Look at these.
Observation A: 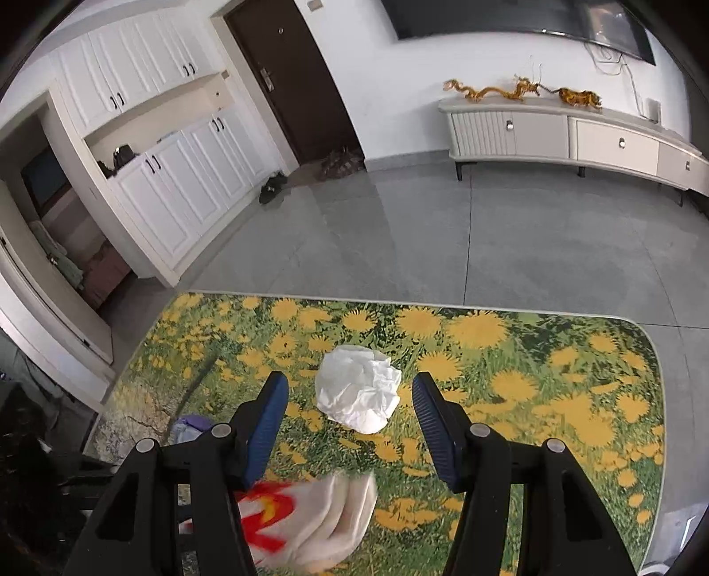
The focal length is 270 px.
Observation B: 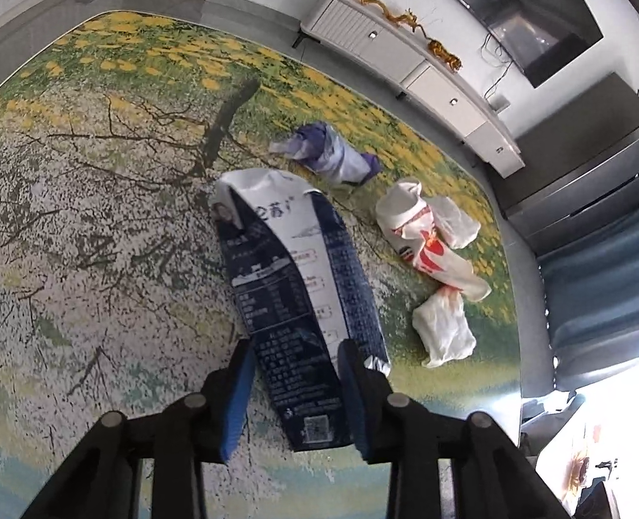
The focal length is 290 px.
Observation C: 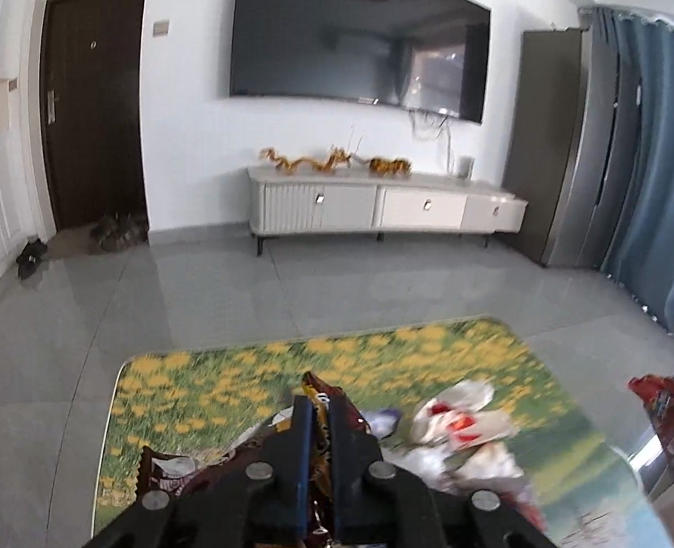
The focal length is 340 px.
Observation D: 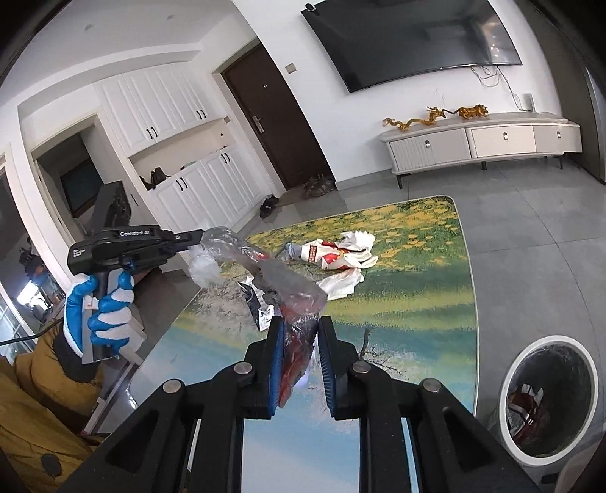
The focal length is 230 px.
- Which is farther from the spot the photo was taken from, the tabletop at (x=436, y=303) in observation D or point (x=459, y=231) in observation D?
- Point (x=459, y=231) in observation D
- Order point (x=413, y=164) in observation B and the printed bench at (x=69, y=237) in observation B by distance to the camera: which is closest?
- The printed bench at (x=69, y=237) in observation B
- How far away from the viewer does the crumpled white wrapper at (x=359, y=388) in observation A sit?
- 15 centimeters
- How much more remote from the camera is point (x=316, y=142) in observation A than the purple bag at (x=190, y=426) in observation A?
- 201 centimeters
